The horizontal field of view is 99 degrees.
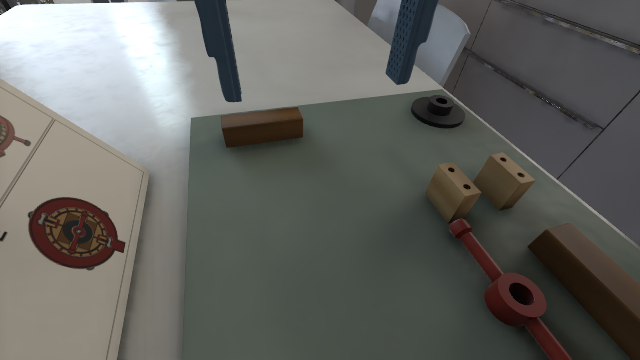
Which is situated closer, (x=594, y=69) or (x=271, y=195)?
(x=271, y=195)

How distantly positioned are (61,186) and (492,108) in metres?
1.861

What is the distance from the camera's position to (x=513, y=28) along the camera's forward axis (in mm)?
1388

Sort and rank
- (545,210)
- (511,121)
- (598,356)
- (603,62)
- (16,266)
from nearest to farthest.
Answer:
(16,266) < (598,356) < (545,210) < (603,62) < (511,121)

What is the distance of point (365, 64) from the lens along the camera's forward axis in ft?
1.871

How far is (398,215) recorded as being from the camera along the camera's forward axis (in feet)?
0.938

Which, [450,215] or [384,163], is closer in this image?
[450,215]

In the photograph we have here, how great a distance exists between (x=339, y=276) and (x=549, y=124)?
155.1 centimetres

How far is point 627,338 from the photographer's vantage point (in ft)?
0.661

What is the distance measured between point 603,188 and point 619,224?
15.2 centimetres

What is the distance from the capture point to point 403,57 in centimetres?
18.9

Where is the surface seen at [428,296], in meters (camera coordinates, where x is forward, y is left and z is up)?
(0.228, -0.090, -0.096)

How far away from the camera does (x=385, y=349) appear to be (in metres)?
0.199

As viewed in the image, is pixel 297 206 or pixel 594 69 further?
pixel 594 69

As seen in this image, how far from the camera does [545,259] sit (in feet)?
0.821

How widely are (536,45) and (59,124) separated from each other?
1737mm

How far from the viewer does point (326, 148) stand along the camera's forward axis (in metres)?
0.357

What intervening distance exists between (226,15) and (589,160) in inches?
62.36

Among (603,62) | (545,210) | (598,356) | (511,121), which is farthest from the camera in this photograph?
(511,121)

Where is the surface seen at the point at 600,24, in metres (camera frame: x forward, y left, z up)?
(1.065, -1.084, 0.601)

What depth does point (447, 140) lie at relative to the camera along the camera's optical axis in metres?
0.382

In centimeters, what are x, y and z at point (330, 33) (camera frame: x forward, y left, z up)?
(69.3, -2.6, 36.8)

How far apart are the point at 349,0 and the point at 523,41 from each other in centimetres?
97.8
